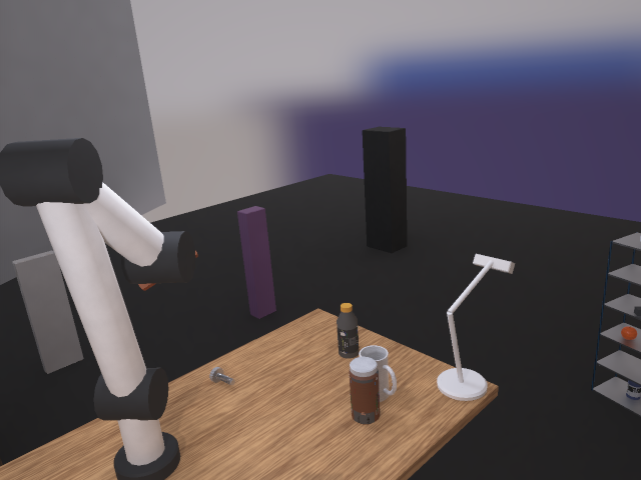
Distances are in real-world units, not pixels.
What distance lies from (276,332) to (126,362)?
0.643 meters

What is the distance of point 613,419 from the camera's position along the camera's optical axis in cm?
224.1

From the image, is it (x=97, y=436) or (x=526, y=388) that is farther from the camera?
(x=526, y=388)

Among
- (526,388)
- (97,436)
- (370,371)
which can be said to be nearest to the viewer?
(370,371)

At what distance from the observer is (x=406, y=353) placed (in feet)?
4.420

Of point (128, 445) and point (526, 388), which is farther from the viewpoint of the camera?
point (526, 388)

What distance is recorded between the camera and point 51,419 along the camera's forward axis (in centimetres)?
251.0

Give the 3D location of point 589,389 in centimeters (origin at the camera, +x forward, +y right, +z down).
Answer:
(244.5, 129.6, 72.2)

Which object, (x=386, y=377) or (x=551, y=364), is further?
(x=551, y=364)

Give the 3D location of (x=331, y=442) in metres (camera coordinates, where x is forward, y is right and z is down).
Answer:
(1.054, 0.022, 0.422)

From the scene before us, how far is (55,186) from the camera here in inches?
27.86

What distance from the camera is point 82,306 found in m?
0.826

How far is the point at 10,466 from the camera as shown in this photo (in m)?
1.052

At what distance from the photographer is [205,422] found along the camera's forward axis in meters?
1.141

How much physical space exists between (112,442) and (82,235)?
56.1 centimetres

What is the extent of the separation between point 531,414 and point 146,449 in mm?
1898

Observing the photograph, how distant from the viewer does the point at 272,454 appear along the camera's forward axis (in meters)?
1.033

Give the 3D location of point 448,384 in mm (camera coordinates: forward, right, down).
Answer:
(1181, 297, 337)

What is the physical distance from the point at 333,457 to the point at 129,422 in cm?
39.9

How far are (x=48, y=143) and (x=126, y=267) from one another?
0.261 metres

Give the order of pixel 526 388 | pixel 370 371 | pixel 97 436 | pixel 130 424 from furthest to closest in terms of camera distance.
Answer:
pixel 526 388
pixel 97 436
pixel 370 371
pixel 130 424

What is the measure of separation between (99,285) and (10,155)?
0.233 meters

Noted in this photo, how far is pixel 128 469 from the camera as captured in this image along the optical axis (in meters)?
0.974
